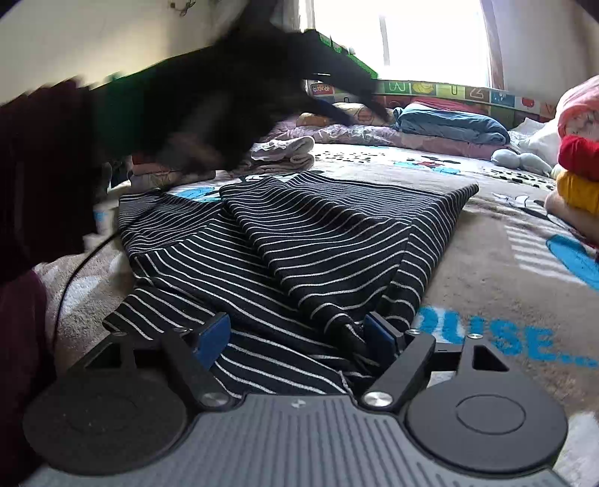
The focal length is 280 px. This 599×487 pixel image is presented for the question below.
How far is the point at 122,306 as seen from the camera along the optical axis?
15.1 cm

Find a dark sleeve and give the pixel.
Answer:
(37, 169)

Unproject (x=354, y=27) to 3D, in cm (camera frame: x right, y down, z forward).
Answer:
(39.8, -156.5, 143.4)

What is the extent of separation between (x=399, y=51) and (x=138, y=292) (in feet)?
6.523

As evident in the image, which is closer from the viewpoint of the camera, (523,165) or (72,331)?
(72,331)

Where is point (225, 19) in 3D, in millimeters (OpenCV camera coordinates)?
(-628, -2045, 1745)

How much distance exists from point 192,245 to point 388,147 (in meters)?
1.148

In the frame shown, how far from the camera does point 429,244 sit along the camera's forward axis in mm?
196

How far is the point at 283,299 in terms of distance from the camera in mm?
167

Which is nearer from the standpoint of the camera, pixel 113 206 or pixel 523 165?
pixel 113 206

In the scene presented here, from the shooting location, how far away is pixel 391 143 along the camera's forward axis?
45.71 inches

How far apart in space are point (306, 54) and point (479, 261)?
214mm

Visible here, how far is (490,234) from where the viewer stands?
25.2 centimetres

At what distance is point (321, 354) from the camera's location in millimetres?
125

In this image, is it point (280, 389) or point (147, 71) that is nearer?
point (280, 389)

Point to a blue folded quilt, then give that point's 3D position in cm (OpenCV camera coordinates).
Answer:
(449,124), at (70.0, -58.7, 103.7)

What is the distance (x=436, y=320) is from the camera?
14.6 cm

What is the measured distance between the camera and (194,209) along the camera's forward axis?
33.2 centimetres

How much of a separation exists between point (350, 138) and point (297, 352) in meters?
1.309
